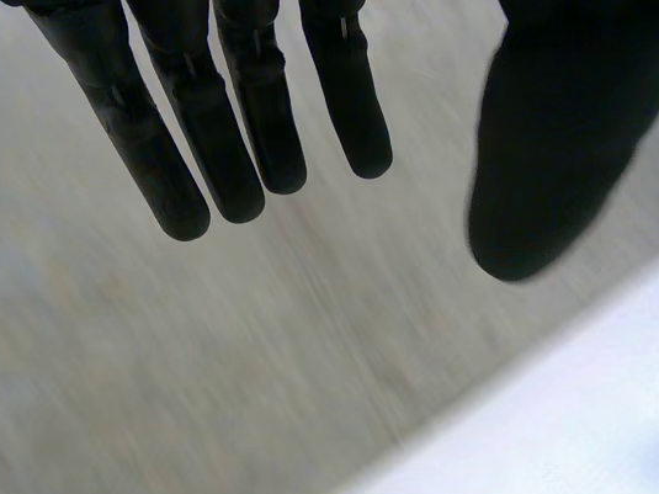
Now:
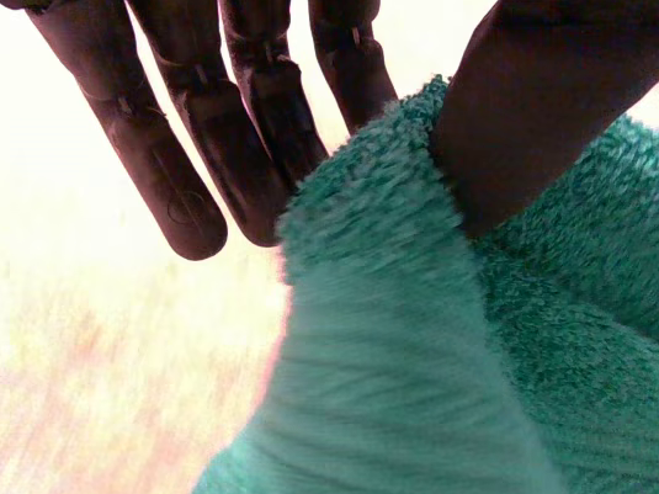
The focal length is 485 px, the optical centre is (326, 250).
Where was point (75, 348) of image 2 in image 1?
[89, 287]
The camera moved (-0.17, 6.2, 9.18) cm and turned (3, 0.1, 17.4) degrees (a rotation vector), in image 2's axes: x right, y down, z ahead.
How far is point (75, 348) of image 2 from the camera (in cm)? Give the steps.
Same point in image 1: (89, 287)
Lens distortion: small
Corrected for the turn = (89, 287) rotated by (-3, -0.1, -17.4) degrees = (112, 383)
Disparity in x = 112 - 75 = 37 px
Pixels from centre = 112 - 326 = -214 px
Depth = (focal length * move right - pixels from centre * move ahead) / disparity = (485 * (-0.17) - (-214) * 9.18) / 37 = (-82.45 - (-1964.52)) / 37 = 1882.07 / 37 = 50.9 cm
